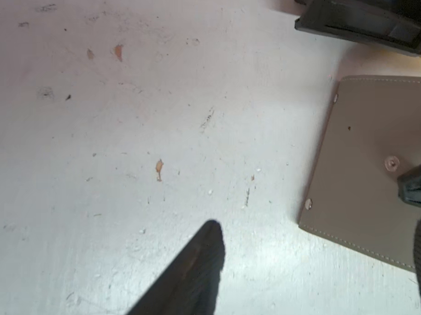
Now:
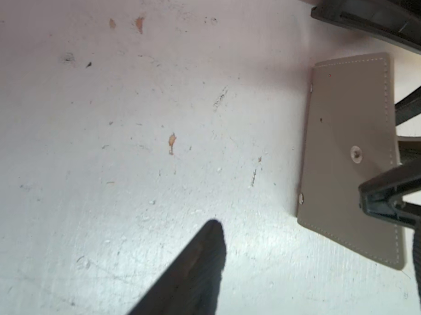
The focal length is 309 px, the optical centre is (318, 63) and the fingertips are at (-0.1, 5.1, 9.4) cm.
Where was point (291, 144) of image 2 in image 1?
[285, 159]
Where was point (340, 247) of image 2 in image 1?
[345, 257]
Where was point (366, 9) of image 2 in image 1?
[352, 16]
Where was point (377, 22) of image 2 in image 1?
[364, 28]
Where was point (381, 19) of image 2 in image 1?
[368, 24]
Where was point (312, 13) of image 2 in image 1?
[296, 25]
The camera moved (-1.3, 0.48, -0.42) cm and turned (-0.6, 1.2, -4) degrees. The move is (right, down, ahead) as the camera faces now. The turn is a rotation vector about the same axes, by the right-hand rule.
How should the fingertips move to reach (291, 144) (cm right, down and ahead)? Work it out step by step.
Same point in image 1: (285, 159)
Lens distortion: small
Without the rotation = (285, 159) rotated by (0.6, -1.2, 4) degrees = (272, 153)
Shift in x = 272 - 291 = -19 px
Pixels from centre = 272 - 318 = -46 px
Depth = (focal length · move right - pixels from centre · move ahead) / shift = (309 · (-1.3) - (-46) · (-0.42)) / (-19) = (-401.7 - 19.32) / (-19) = -421.02 / (-19) = 22.2 cm
Right of the camera ≈ -1.9 cm
Down from the camera ≈ 5.4 cm
From the fingertips = (right, down, depth) - fingertips = (-1.9, 5.4, 22.2) - (-0.1, 5.1, 9.4) = (-1.8, 0.3, 12.8) cm
Would closing now pinch that exact spot? no
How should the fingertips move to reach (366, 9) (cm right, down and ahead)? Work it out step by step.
Same point in image 1: (352, 16)
Lens distortion: small, but non-square pixels can throw off triangulation
Depth by eye ≈ 21.2 cm
Right of the camera ≈ 3.3 cm
Down from the camera ≈ -3.5 cm
From the fingertips = (right, down, depth) - fingertips = (3.3, -3.5, 21.2) - (-0.1, 5.1, 9.4) = (3.4, -8.6, 11.8) cm
Would closing now pinch that exact spot? no
